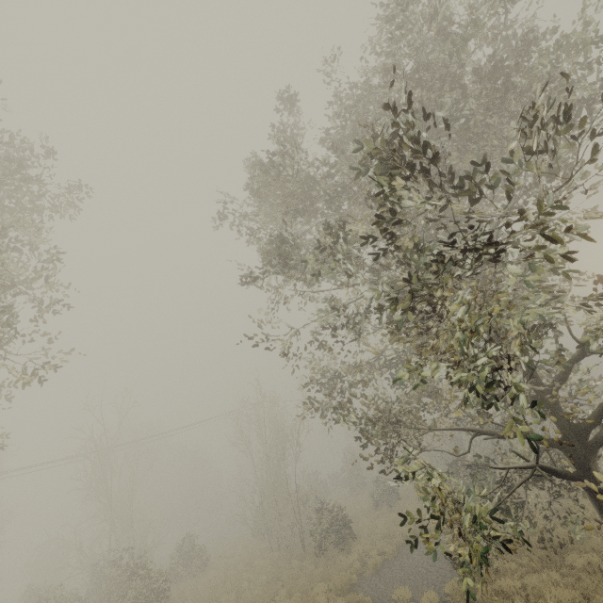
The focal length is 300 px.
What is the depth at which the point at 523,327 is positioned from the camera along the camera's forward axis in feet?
17.6

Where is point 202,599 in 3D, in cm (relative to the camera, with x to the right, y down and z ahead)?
(-519, 1557, 1574)

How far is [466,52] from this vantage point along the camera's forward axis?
6.48 metres

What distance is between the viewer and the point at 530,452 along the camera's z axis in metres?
10.0

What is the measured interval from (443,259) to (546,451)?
8686 mm

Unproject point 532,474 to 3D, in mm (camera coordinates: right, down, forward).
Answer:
(4390, 3282, 5723)

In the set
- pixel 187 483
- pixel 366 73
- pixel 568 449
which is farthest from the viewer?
pixel 187 483

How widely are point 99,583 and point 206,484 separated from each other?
102 ft

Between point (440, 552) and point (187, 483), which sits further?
point (187, 483)

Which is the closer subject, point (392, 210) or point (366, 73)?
point (392, 210)

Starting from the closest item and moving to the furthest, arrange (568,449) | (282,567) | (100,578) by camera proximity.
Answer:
(568,449)
(282,567)
(100,578)

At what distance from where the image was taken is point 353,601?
10984 mm

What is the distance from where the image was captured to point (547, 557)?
30.3 ft

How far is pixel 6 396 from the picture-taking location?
8.99m

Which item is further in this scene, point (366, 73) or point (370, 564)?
point (370, 564)

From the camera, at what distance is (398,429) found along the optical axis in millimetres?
7859

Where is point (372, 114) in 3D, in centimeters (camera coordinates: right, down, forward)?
(191, -501, 808)

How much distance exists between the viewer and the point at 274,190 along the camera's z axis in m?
10.4

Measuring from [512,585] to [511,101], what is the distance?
13.2 metres

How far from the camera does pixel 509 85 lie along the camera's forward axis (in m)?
6.48
